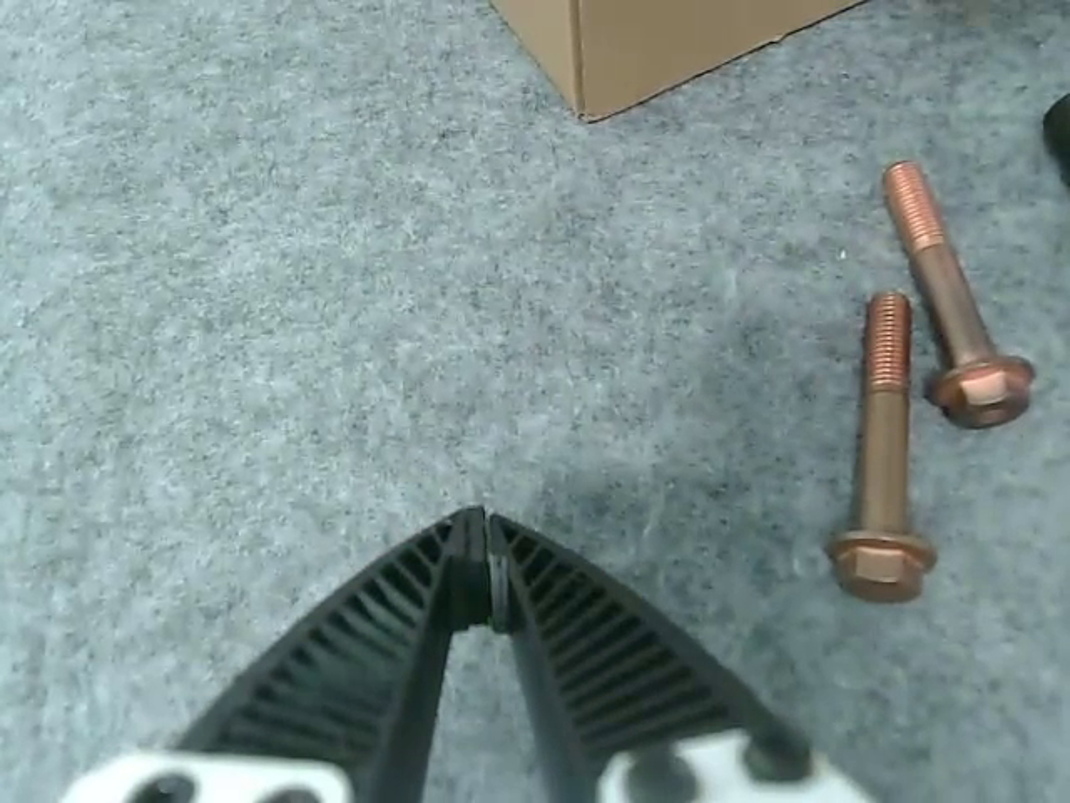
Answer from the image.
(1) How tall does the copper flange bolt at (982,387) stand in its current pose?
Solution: 1.6 centimeters.
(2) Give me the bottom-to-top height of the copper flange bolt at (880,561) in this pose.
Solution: 1.6 centimeters.
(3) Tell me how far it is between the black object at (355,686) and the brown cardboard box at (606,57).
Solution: 18.0 centimeters.
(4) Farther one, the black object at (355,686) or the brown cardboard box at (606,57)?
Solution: The brown cardboard box.
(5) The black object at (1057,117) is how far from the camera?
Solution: 19.8 centimeters.
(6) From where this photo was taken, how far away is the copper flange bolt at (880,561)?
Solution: 15.0 centimeters.
